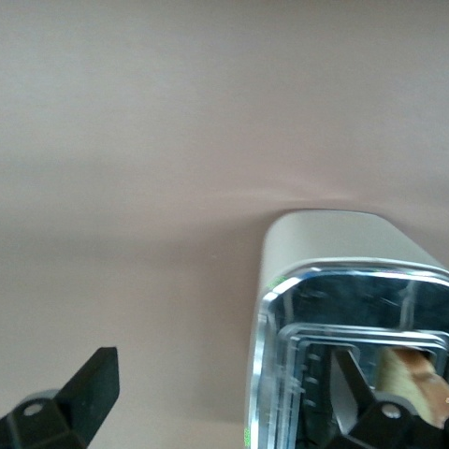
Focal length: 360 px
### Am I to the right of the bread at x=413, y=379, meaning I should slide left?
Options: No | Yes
No

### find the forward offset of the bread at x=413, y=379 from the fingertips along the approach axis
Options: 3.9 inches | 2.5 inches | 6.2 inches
2.5 inches

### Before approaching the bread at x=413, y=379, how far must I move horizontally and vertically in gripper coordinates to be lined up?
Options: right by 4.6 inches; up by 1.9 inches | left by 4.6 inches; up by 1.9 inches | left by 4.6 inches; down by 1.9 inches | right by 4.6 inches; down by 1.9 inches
right by 4.6 inches; down by 1.9 inches

